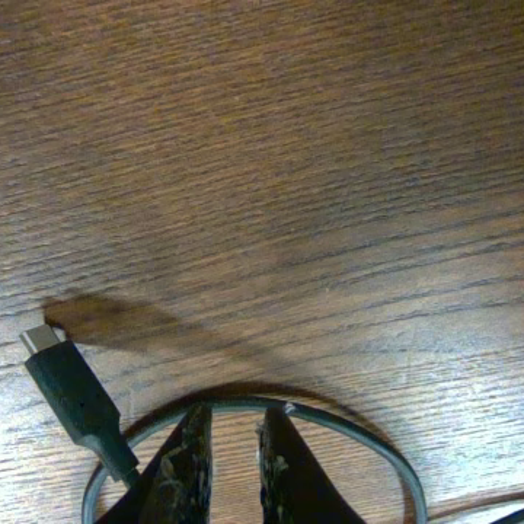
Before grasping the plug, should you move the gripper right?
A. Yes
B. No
B.
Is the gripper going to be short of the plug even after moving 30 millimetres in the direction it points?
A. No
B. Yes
A.
